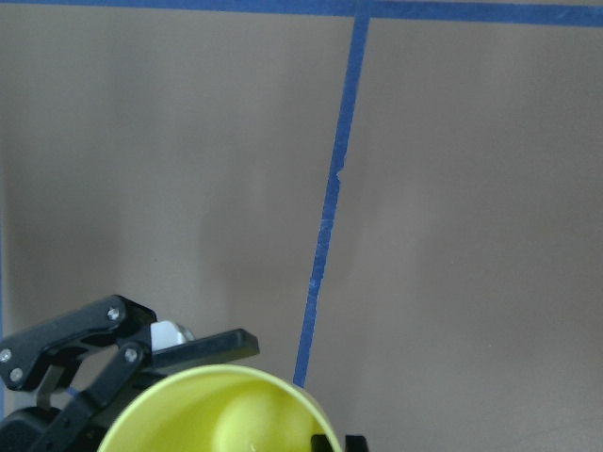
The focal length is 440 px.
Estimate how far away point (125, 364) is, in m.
0.18
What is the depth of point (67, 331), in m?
0.18
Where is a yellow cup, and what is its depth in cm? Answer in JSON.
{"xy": [222, 407], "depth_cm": 20.3}
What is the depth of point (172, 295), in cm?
38.0
